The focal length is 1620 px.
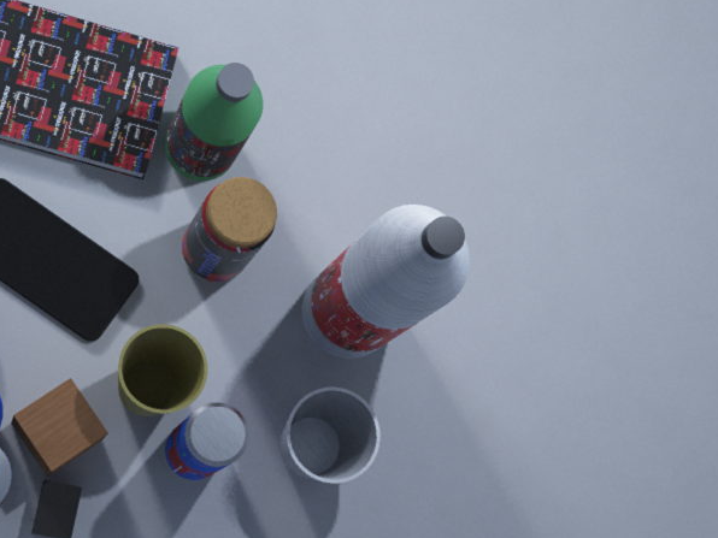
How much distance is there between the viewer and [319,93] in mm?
1553

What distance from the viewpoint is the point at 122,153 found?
1473 millimetres

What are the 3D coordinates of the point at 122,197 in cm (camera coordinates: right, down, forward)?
(-21.7, -6.5, 148.4)

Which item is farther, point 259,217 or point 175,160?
point 175,160

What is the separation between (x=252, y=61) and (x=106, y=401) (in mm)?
354

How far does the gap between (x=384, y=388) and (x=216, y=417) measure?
0.229 m

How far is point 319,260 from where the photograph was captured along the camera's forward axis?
1517mm

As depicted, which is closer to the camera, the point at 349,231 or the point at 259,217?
the point at 259,217

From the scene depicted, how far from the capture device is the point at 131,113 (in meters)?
1.484

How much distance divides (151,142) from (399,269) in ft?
1.106

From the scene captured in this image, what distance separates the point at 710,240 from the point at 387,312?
0.460m

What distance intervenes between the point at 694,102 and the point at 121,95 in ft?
1.911

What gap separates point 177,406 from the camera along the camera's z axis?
136.3cm

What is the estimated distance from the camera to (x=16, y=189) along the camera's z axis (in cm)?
145.3

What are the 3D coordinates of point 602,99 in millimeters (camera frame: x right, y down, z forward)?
(244, -170, 1626)

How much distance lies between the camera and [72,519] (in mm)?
1390

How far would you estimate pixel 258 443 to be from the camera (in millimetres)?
1466

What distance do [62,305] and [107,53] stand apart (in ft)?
0.782

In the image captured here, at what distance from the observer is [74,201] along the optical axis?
1.472 meters

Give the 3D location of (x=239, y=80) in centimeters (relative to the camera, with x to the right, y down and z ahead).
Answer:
(-9.8, -15.5, 133.0)
